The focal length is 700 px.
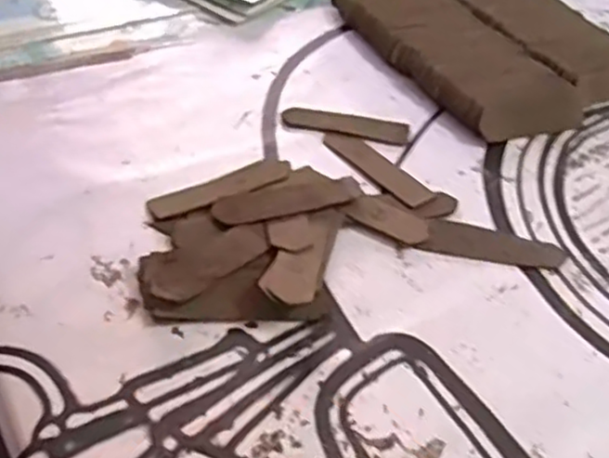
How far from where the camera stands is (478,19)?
2.116 ft

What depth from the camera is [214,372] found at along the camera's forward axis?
15.36 inches

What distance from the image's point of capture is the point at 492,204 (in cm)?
50.4

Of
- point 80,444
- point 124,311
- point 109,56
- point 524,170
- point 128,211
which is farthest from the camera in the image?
point 109,56

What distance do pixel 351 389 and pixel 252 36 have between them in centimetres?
37.1

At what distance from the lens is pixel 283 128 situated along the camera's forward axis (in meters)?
0.549

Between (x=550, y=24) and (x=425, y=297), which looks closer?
(x=425, y=297)

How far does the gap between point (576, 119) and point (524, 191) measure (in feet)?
0.353

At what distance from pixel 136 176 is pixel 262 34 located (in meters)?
0.219

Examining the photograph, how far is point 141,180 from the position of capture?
1.614ft

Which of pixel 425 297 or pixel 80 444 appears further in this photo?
pixel 425 297

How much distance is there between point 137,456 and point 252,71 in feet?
1.167

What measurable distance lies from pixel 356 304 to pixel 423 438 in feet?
0.306

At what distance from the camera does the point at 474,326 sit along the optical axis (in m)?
0.423

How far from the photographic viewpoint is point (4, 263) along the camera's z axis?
1.409 ft

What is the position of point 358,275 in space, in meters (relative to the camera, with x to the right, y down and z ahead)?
(0.034, 0.029, 0.444)

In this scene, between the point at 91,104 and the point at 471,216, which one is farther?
the point at 91,104

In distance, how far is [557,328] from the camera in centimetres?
42.4

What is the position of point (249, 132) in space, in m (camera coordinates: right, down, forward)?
(-0.042, -0.074, 0.544)

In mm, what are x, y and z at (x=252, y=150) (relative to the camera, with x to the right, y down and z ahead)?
(-38, -58, 528)

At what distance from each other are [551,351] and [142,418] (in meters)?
0.236

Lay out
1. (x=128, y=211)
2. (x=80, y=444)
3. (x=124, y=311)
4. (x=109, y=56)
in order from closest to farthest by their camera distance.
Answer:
1. (x=80, y=444)
2. (x=124, y=311)
3. (x=128, y=211)
4. (x=109, y=56)

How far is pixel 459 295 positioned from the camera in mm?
440
